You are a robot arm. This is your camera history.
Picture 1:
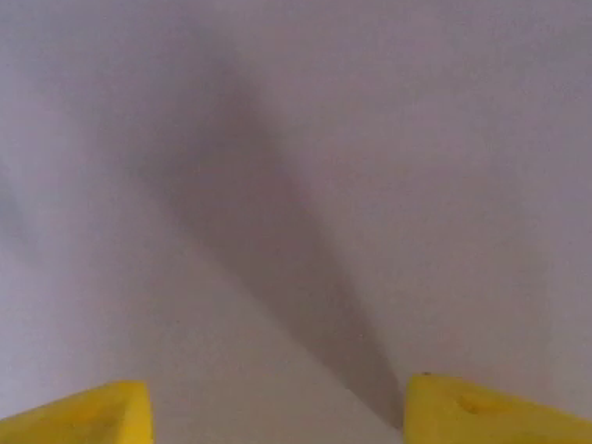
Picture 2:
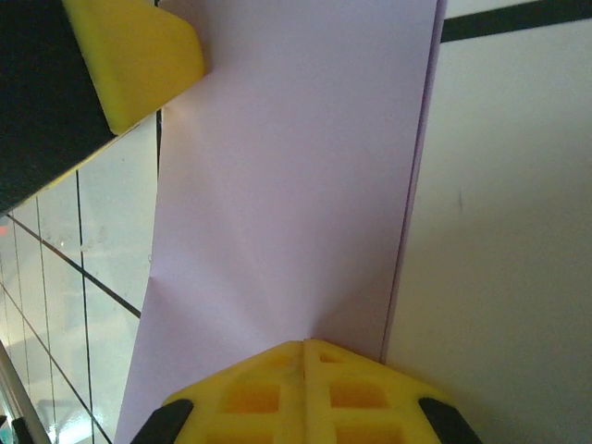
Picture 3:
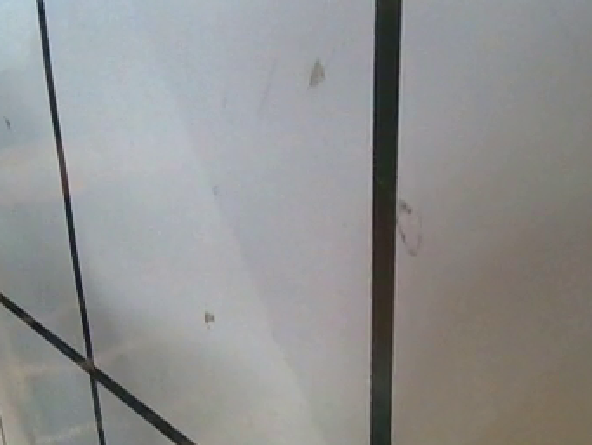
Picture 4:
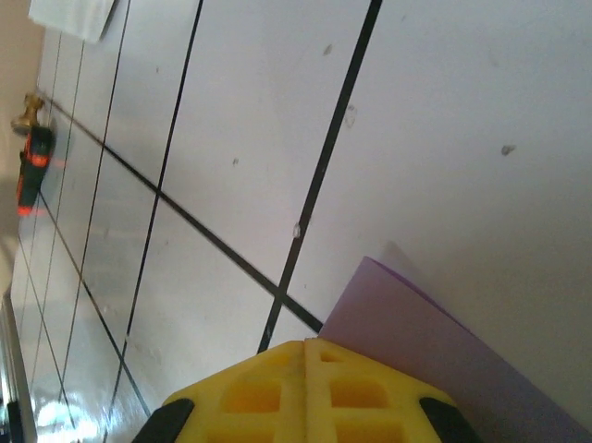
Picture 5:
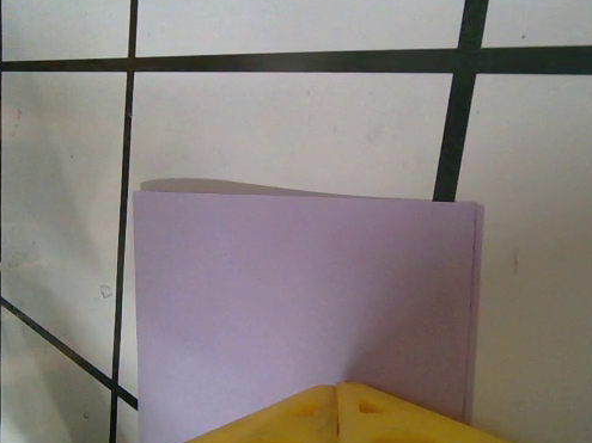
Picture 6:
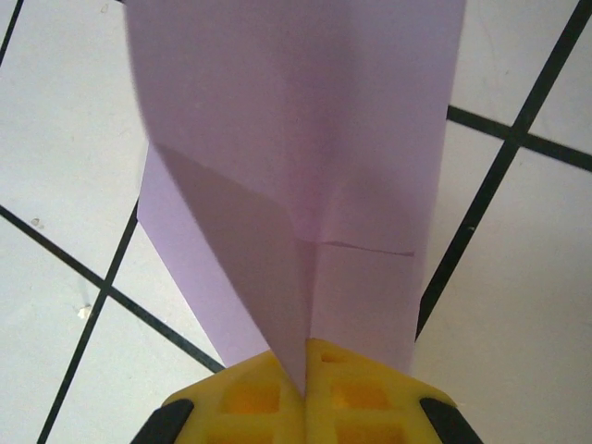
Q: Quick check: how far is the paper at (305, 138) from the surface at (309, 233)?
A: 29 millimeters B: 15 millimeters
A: A
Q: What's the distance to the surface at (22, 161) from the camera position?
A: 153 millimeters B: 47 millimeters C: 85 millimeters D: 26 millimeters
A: A
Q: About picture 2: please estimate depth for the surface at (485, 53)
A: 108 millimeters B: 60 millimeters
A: B
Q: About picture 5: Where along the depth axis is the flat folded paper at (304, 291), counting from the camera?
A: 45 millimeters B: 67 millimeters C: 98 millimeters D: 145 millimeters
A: C
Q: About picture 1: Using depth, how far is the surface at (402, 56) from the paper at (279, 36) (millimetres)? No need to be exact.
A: 20 millimeters
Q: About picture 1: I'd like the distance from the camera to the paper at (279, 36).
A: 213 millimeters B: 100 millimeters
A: B
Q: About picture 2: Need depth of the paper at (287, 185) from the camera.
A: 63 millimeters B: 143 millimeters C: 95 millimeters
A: C
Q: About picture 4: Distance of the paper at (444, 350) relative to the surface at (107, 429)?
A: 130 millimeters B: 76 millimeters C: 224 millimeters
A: C
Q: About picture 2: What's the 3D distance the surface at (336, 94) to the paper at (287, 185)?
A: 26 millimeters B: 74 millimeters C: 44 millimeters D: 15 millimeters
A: A
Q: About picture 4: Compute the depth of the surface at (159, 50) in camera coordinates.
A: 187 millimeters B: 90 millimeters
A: A
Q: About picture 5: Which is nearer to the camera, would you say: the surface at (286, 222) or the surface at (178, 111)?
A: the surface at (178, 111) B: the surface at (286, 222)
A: B
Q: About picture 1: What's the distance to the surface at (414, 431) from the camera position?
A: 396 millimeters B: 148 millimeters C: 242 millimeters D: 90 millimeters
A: D
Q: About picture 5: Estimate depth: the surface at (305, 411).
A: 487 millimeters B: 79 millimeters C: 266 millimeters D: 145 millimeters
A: B
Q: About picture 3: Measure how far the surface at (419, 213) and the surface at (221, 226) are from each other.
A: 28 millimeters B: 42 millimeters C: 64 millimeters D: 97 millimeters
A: B
